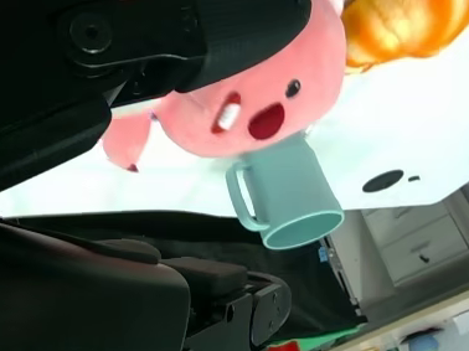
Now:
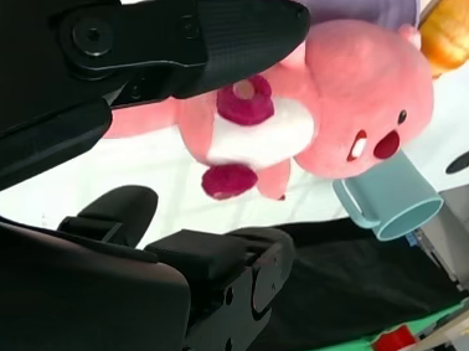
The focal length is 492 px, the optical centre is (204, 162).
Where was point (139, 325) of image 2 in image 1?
on the gripper
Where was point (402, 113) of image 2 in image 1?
[294, 83]
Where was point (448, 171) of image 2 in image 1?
[365, 189]
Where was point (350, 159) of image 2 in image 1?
[216, 130]
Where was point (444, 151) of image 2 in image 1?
[364, 166]
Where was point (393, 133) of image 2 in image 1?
[278, 106]
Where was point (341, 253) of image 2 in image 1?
[246, 256]
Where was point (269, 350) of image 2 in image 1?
hidden
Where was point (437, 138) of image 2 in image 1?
[358, 148]
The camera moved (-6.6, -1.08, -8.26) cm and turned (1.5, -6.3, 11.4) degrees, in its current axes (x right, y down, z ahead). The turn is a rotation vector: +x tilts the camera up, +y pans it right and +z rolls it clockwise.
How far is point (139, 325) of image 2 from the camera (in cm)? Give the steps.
Same point in image 1: it moves with the camera, so can't triangulate
Depth by eye ≈ 7.8 cm
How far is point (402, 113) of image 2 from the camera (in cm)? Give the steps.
Same point in image 1: (294, 83)
Lens distortion: small
Corrected for the turn = (294, 83) rotated by (-1.5, 6.3, -11.4) degrees = (334, 72)
Shift in x = 334 − 402 = -68 px
Pixels from centre = 334 − 204 = 130 px
Depth = (focal length × move right − pixels from centre × move ahead) / shift = (492 × (-6.6) − 130 × (-8.26)) / (-68) = (-3247.2 − (-1073.8)) / (-68) = -2173.4 / (-68) = 32.0 cm
